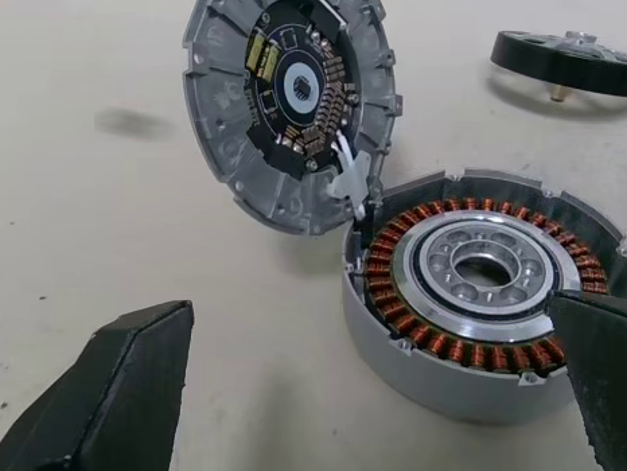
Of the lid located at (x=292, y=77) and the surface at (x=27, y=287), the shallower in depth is the lid located at (x=292, y=77).
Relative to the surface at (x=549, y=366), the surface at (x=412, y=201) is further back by 57 mm.
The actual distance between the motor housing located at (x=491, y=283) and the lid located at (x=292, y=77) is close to 94 mm.
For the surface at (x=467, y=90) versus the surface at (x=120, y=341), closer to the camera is the surface at (x=120, y=341).
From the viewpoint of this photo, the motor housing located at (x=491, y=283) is 179 mm away.
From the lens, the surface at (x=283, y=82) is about 165 mm away.
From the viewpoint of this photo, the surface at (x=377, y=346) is 153 mm away.
